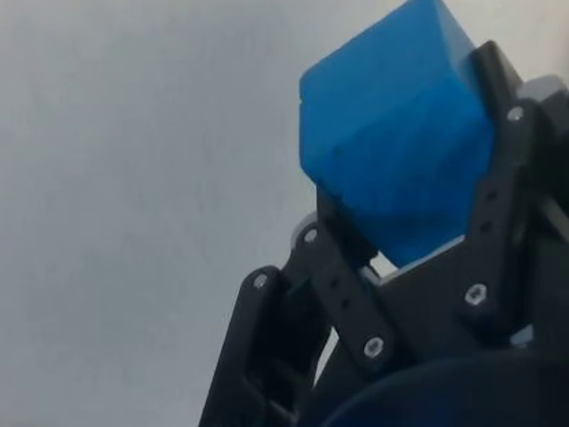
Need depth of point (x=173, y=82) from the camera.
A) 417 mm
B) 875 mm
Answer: A
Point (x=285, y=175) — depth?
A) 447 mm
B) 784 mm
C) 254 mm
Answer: A
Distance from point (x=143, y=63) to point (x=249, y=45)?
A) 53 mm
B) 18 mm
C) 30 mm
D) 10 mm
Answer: A
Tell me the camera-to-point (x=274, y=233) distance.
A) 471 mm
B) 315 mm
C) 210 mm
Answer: A
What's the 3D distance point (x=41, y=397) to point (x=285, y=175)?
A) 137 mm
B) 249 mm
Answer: B
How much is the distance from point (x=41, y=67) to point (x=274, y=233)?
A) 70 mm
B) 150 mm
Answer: B
